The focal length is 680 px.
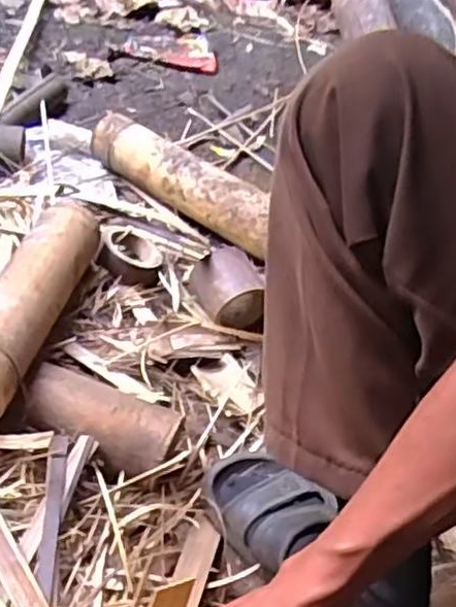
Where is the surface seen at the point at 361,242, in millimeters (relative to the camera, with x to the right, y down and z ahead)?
(76, -33, 420)

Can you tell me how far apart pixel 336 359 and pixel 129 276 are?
457 mm

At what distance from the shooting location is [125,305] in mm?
845

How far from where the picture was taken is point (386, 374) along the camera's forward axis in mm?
441

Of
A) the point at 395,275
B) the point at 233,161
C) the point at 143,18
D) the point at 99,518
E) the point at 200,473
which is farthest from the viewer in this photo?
the point at 143,18

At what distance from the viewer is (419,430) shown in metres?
0.365

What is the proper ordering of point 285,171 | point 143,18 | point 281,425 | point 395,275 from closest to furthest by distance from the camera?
point 395,275
point 285,171
point 281,425
point 143,18

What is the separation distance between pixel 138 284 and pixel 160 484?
0.297m

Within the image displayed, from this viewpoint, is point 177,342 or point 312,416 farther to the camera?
point 177,342

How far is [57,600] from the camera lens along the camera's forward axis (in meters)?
0.510

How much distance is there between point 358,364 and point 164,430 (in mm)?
257

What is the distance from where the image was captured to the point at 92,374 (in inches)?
28.57

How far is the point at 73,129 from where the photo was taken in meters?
1.122

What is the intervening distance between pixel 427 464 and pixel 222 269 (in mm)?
480

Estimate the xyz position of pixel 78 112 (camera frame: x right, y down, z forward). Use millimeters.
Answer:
(-255, -318, 1167)

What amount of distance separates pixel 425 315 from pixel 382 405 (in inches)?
2.49

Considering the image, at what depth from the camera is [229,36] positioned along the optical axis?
4.972 ft

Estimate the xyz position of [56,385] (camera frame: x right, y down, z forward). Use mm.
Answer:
(-170, 82, 650)

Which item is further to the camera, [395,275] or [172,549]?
[172,549]

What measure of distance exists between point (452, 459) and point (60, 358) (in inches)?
18.74

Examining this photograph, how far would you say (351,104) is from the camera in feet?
1.355

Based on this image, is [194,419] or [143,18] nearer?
[194,419]

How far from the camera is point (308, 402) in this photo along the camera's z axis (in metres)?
0.497
